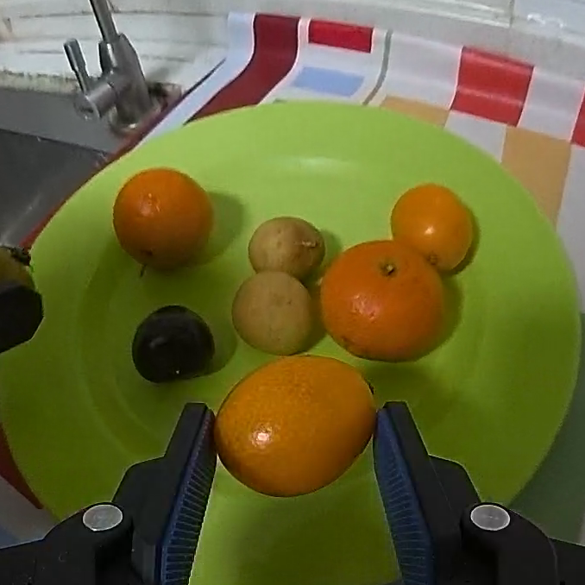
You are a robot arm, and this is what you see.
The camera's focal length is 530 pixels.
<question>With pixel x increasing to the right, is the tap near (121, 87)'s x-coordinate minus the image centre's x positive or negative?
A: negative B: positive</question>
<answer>A</answer>
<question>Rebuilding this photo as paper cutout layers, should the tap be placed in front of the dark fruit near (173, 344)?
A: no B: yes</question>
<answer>A</answer>
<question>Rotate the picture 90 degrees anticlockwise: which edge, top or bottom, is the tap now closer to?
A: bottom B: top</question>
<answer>A</answer>
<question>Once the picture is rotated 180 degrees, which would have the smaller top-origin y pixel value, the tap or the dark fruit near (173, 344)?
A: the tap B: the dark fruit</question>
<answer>B</answer>
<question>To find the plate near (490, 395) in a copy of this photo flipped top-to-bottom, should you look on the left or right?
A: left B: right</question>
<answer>B</answer>
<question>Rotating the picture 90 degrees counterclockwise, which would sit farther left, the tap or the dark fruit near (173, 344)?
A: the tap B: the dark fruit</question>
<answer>A</answer>
